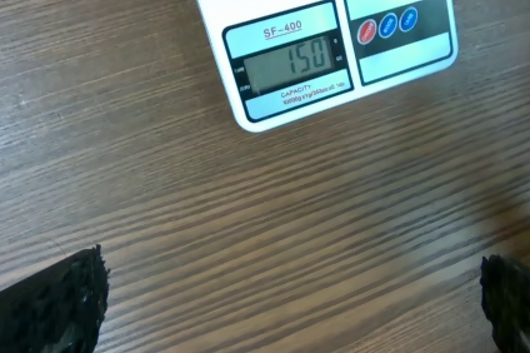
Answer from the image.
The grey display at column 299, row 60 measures 2.0 centimetres across.
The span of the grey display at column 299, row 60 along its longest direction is 5.0 centimetres.
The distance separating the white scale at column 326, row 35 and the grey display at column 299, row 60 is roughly 2.2 centimetres.
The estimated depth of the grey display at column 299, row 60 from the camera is 23.5 centimetres.
